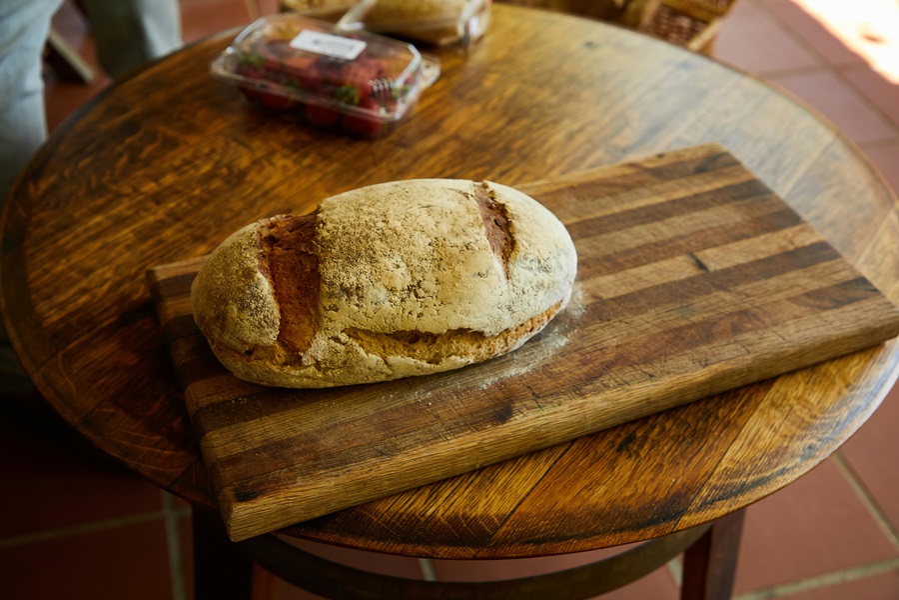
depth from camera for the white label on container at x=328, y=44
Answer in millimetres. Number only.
1066

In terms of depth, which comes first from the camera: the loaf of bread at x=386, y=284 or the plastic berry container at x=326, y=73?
loaf of bread

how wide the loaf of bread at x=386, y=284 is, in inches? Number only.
5.1

